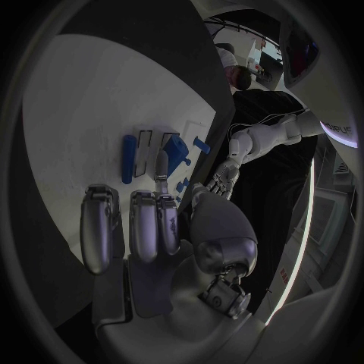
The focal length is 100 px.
Prompt: Depth estimate for the blue bar at (x=129, y=159), please.
Response: 4.4 in

Prompt: Depth estimate for the spot at (x=134, y=135), please.
Response: 4.5 in

Prompt: Depth estimate for the spot at (x=122, y=159), please.
Response: 4.5 in

Prompt: Depth estimate for the spot at (x=103, y=175), please.
Response: 3.9 in

Prompt: Depth estimate for the spot at (x=198, y=107), please.
Response: 7.9 in

Prompt: Depth estimate for the spot at (x=203, y=147), please.
Response: 9.5 in

Prompt: how far away is the spot at (x=154, y=148) from the camera in this shot
Response: 5.5 in

